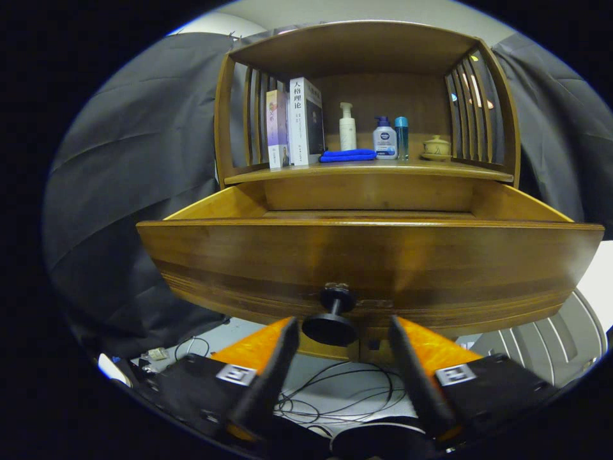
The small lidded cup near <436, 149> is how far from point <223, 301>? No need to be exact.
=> Roughly 581 mm in a straight line.
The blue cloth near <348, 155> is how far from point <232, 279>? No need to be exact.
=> Roughly 407 mm in a straight line.
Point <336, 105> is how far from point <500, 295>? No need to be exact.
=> Roughly 691 mm in a straight line.
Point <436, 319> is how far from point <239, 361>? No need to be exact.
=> Roughly 162 mm in a straight line.
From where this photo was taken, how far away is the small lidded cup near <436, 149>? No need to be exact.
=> Looks like 424 mm.
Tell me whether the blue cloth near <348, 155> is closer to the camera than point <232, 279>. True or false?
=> false
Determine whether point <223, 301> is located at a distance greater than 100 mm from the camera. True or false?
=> true
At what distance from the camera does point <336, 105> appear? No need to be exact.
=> It's 552 mm away.
